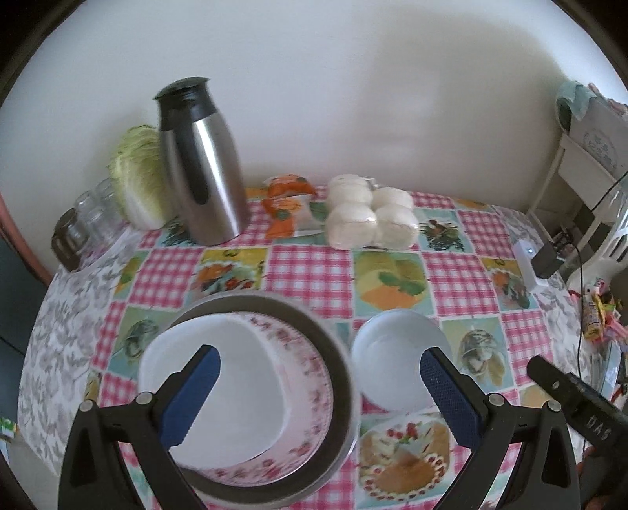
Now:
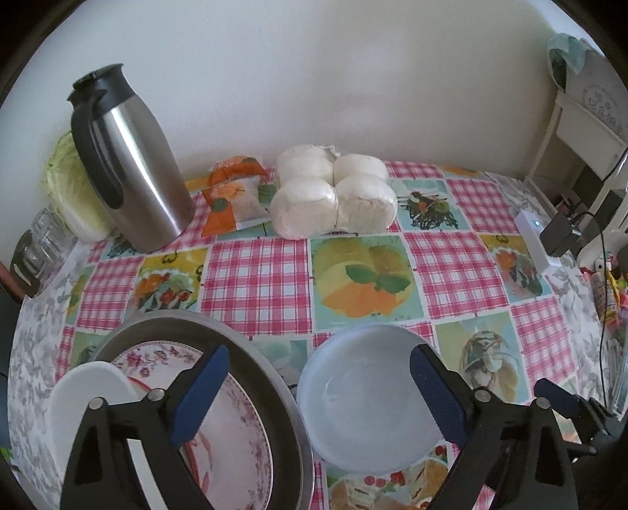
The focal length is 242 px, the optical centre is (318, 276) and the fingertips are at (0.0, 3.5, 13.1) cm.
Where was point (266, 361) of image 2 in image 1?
[329, 329]
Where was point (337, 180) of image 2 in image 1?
[376, 206]
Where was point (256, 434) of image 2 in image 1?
[317, 383]
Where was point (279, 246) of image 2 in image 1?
[328, 253]
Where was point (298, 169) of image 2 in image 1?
[348, 195]
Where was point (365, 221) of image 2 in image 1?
[394, 240]
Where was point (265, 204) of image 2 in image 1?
[319, 219]
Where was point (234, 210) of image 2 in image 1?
[294, 220]
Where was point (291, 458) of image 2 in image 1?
[343, 405]
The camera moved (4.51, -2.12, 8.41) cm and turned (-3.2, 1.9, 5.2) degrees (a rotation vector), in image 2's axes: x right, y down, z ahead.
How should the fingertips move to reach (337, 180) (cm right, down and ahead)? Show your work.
In image 1: (376, 206)
Lens distortion: too large to triangulate
Estimated depth ≈ 26.7 cm
Right of the camera ≈ 2.3 cm
Down from the camera ≈ -11.3 cm
From the fingertips = (right, down, depth) − fingertips = (2.3, -11.3, 26.7) − (0.0, 3.5, 13.1) = (2.3, -14.8, 13.6) cm
Would the fingertips close on that exact spot? no
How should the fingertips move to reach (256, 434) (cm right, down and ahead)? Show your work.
In image 1: (317, 383)
Lens distortion: too large to triangulate
Estimated depth ≈ 14.1 cm
Right of the camera ≈ -4.4 cm
Down from the camera ≈ 11.2 cm
From the fingertips = (right, down, depth) − fingertips = (-4.4, 11.2, 14.1) − (0.0, 3.5, 13.1) = (-4.4, 7.7, 1.0) cm
Would the fingertips close on that exact spot? no
